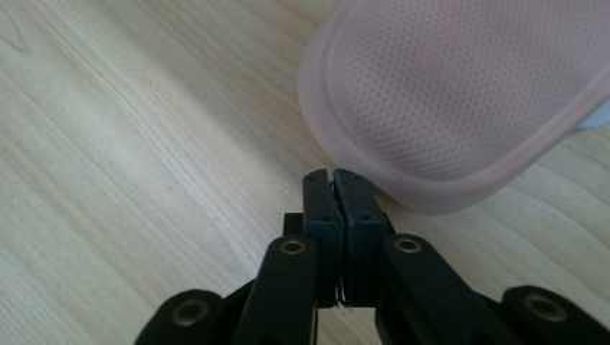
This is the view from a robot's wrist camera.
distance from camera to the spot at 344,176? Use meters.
0.10 meters

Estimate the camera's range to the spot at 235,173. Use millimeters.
136 millimeters

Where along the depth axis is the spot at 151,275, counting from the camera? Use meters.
0.13 meters

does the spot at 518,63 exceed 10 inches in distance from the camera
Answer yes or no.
no

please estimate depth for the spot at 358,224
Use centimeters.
8 centimeters

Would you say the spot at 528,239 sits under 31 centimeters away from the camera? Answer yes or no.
yes

